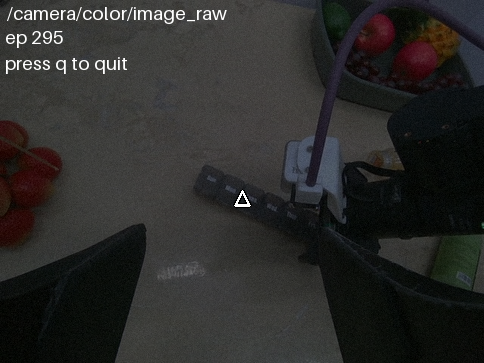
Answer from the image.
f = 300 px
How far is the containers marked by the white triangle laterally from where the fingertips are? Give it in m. right by 0.004
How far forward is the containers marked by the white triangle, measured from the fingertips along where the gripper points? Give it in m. 0.149
